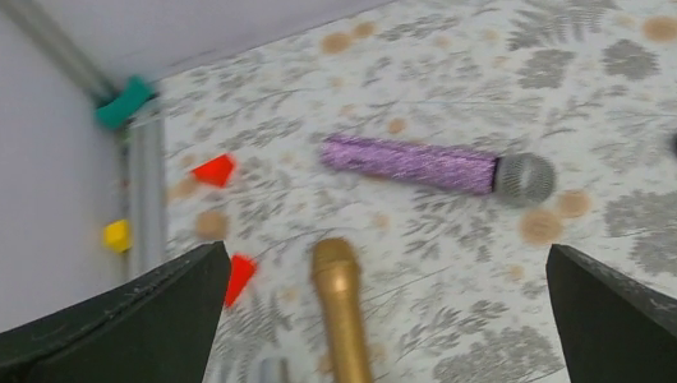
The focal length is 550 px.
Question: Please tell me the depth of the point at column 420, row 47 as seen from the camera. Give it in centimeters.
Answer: 66.4 cm

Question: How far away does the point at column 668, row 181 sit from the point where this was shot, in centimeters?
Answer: 49.7 cm

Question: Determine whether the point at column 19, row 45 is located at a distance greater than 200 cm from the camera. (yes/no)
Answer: no

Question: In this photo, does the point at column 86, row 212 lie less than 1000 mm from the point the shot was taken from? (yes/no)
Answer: yes

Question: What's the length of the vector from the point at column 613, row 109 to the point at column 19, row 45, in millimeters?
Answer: 651 mm

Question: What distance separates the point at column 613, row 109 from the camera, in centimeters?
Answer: 55.1 cm

